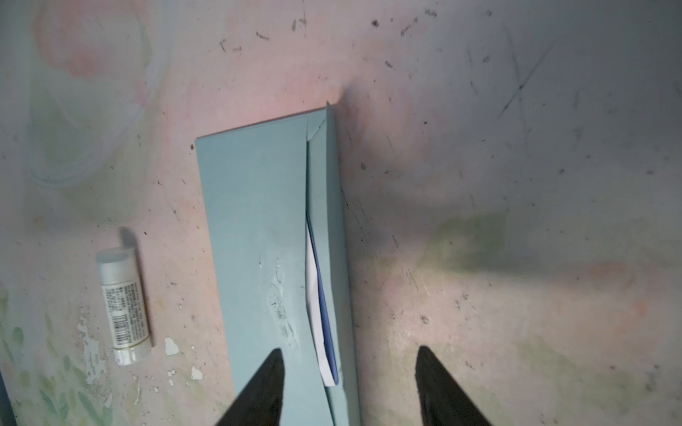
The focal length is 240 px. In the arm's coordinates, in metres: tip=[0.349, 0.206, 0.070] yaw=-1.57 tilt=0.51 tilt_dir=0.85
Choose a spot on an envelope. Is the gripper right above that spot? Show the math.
Envelope: pixel (254, 221)
Where the gripper would land: (379, 301)
Offset right in the image: about -0.085 m
Offset up in the image: about 0.042 m
Image right, in the arm's axes = (cos(yaw), sin(yaw)) = (cos(-1.57), sin(-1.57)) = (0.001, -1.000)
Image up, in the arm's axes = (-sin(yaw), cos(yaw)) = (1.000, 0.001)
Move = offset right * image right + offset up * image up = -0.085 * (0.001, -1.000) + 0.042 * (1.000, 0.001) = (0.042, 0.085) m
Target = tip + move = (0.349, 0.206) + (0.042, 0.085) = (0.391, 0.291) m
Length of the move = sqrt(0.042^2 + 0.085^2) = 0.095 m
Lined up (within 0.02 m)? 0.095 >= 0.02, so no
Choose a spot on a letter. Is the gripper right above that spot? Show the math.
Letter: pixel (314, 284)
Where the gripper would land: (379, 301)
Offset right in the image: about -0.040 m
Offset up in the image: about 0.005 m
Image right, in the arm's axes = (cos(yaw), sin(yaw)) = (cos(-1.57), sin(-1.57)) = (0.001, -1.000)
Image up, in the arm's axes = (-sin(yaw), cos(yaw)) = (1.000, 0.001)
Move = offset right * image right + offset up * image up = -0.040 * (0.001, -1.000) + 0.005 * (1.000, 0.001) = (0.005, 0.040) m
Target = tip + move = (0.349, 0.206) + (0.005, 0.040) = (0.354, 0.246) m
Length of the move = sqrt(0.005^2 + 0.040^2) = 0.040 m
Lined up (within 0.02 m)? 0.040 >= 0.02, so no
